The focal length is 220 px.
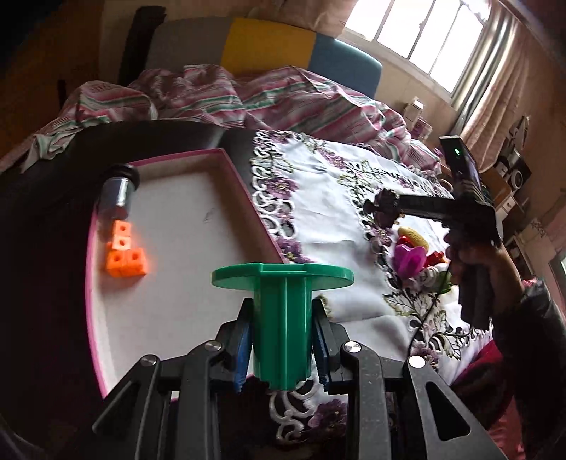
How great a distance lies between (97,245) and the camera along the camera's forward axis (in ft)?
0.571

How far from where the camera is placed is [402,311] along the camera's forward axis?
0.250m

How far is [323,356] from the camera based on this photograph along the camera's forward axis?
0.072m

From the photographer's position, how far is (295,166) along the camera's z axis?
15.17 inches

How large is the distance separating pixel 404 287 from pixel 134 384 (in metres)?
0.329

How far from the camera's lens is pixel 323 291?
23.5 centimetres

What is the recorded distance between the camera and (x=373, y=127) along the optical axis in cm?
57.2

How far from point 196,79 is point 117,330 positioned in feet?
2.711

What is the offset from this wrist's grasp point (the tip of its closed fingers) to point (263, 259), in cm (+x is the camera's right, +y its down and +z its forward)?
(-1.9, -2.2, 10.3)

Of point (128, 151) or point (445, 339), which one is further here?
point (128, 151)

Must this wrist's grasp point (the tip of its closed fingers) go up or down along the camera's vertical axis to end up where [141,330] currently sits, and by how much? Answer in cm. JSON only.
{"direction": "down", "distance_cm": 4.1}

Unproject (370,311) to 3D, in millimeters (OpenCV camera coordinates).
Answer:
(107, 76, 235)

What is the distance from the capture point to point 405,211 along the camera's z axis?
9.10 inches

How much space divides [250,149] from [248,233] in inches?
8.53

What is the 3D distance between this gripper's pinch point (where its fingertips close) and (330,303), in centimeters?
11.3

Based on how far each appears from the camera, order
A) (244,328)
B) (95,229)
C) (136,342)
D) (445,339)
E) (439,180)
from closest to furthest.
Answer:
(244,328), (136,342), (95,229), (445,339), (439,180)

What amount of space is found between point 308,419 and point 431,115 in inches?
73.23

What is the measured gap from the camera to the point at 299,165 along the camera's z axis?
394 millimetres

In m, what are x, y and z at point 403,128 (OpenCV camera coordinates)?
(0.408, -0.397, 0.561)

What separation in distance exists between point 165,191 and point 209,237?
0.104 meters

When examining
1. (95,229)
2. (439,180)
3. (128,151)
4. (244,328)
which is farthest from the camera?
(439,180)

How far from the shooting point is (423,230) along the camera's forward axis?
1.340 feet

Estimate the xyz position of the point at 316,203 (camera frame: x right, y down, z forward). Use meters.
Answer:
(0.057, -0.069, 0.336)

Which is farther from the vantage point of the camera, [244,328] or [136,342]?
[136,342]

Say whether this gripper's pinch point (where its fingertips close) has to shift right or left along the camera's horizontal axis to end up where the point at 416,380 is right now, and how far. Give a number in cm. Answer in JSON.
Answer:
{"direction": "right", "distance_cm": 4.4}

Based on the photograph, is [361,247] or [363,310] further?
[361,247]

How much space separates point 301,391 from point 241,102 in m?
0.713
